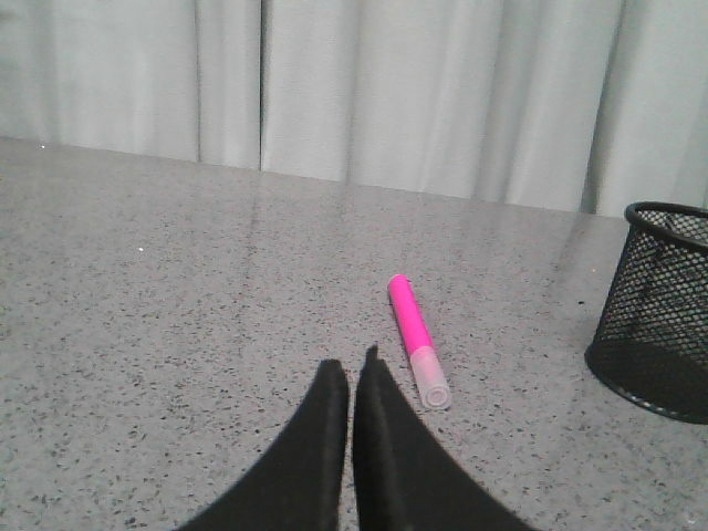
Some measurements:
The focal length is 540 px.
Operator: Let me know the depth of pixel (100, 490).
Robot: around 20.0 cm
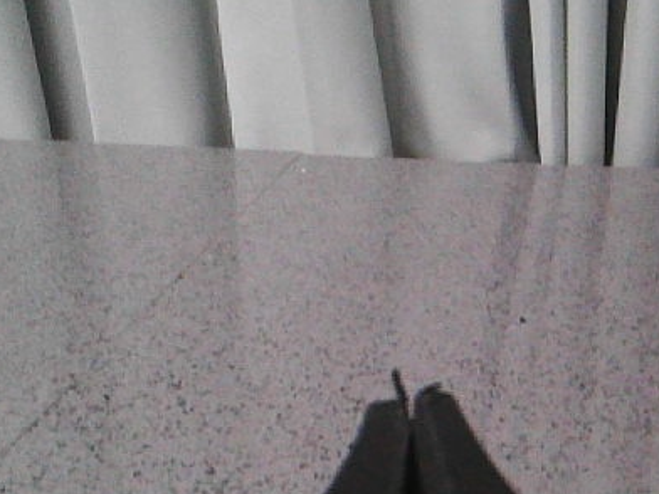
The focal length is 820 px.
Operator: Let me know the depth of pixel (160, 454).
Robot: around 30.6 cm
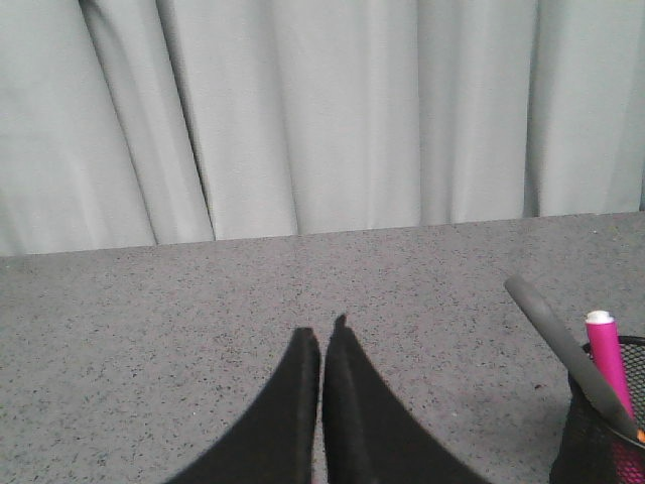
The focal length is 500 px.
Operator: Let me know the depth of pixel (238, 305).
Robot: around 50.4 cm
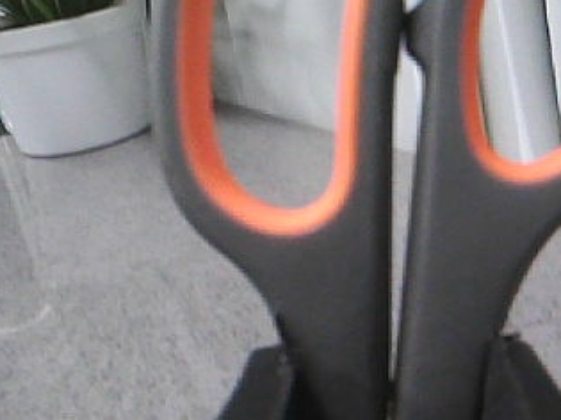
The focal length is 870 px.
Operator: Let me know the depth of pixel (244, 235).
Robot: around 10.7 cm
